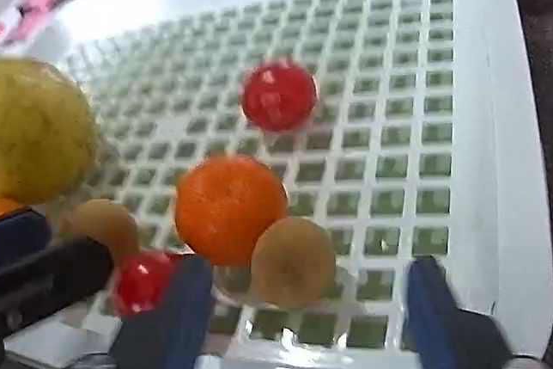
Toward the red tomato located at <280, 91>: must the white slotted tray located at <418, 153> shift left or right in the frame?
Left.

Looking at the frame, which way is the white slotted tray located at <418, 153> from the red tomato located at <280, 91>, up or down?
Down.

Is the red tomato located at <280, 91> narrow enough for fingers limited to a 1.8cm opening? (Y/N)
N.

